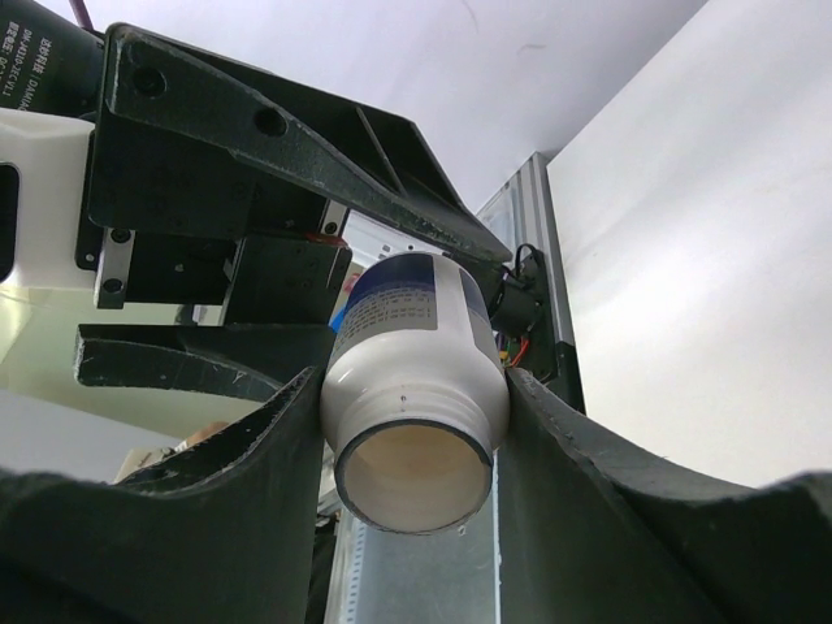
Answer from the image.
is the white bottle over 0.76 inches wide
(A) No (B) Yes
(B) Yes
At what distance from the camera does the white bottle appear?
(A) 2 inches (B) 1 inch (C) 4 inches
(C) 4 inches
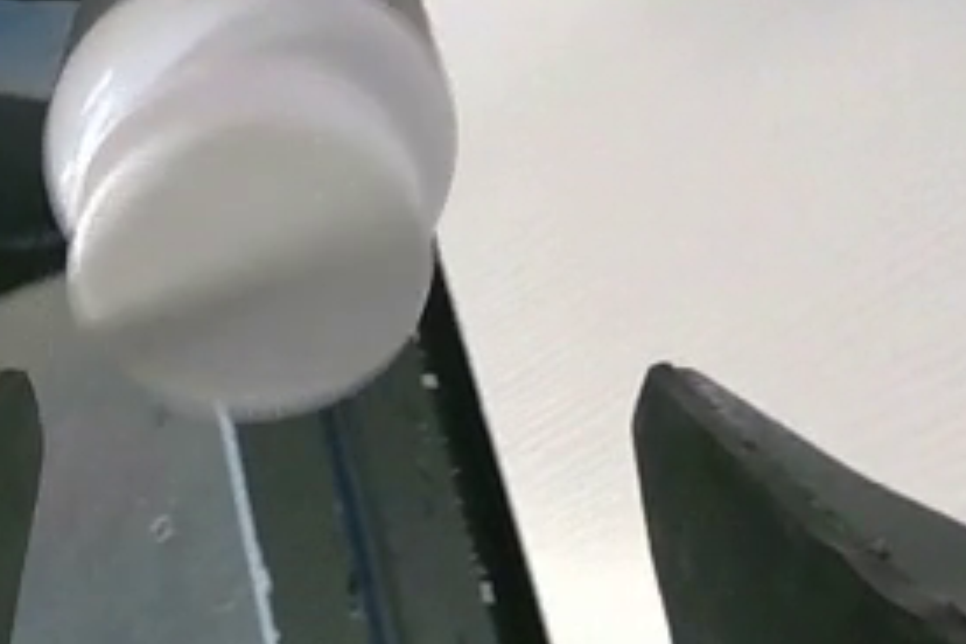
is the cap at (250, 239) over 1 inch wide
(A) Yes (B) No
(A) Yes
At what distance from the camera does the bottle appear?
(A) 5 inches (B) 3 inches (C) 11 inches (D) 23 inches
(A) 5 inches
